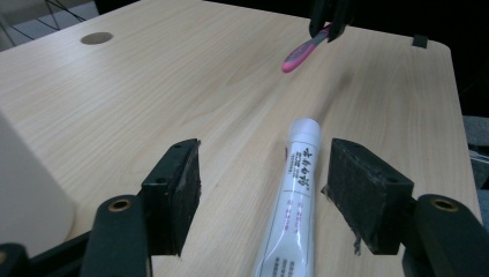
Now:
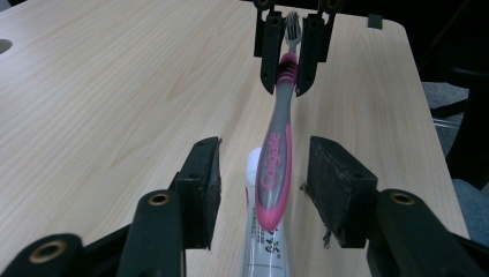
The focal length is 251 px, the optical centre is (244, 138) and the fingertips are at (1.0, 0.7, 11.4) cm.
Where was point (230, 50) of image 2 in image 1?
[282, 53]
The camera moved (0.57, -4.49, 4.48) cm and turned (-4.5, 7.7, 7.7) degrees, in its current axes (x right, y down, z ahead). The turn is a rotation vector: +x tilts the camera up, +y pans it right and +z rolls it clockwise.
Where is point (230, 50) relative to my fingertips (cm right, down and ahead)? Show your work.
In image 1: (282, 53)
Lens distortion: small
With the camera's turn undone = (282, 53) rotated by (4.5, -7.7, -7.7) degrees = (235, 29)
Parallax in y = 29 − 50 = -21 px
Pixels from centre = 29 − 138 = -109 px
Depth = (focal length × move down − pixels from centre × move ahead) / parallax = (251 × (-4.49) − (-109) × 4.48) / (-21) = (-1126.99 − (-488.32)) / (-21) = -638.67 / (-21) = 30.4 cm
Right of the camera = (x − centre x) × depth / focal length = (230 − 244) × 30.4 / 251 = -1.7 cm
Down from the camera = (y − centre y) × depth / focal length = (50 − 138) × 30.4 / 251 = -10.7 cm
Offset = (right, down, depth) − fingertips = (-1.7, -10.7, 30.4) − (1.0, 0.7, 11.4) = (-2.7, -11.4, 19.0) cm
If I closed now, would that point be between the fingertips? no
